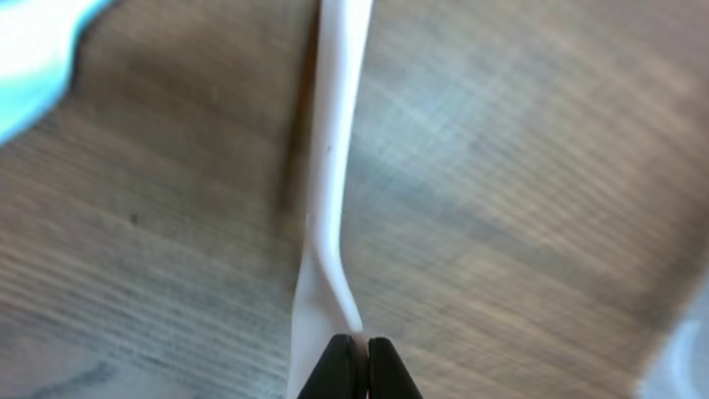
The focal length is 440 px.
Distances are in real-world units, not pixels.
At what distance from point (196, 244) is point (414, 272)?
69mm

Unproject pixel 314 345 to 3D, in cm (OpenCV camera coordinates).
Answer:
(-1.3, 4.7, 14.0)

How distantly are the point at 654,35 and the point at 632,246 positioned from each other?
0.07 m

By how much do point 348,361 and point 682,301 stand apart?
148mm

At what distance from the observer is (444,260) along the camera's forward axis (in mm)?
144

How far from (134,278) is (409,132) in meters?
0.09

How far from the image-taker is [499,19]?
13.5cm

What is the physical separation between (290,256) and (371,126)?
4.7 cm

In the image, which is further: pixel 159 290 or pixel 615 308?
pixel 615 308

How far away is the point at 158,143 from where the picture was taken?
0.414 ft

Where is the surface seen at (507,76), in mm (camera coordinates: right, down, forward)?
(49, -39, 138)

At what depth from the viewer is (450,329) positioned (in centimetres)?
14.8

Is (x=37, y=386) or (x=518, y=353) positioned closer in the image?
(x=37, y=386)

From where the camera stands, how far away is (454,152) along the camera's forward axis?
0.14 metres

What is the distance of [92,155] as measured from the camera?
0.408 feet

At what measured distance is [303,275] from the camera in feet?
0.45

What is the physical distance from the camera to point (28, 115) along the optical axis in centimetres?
12.0

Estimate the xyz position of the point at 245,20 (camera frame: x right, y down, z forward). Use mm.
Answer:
(-31, -51, 125)

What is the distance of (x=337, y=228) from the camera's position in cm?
13.7

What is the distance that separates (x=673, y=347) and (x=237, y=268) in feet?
0.53

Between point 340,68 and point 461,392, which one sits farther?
point 461,392
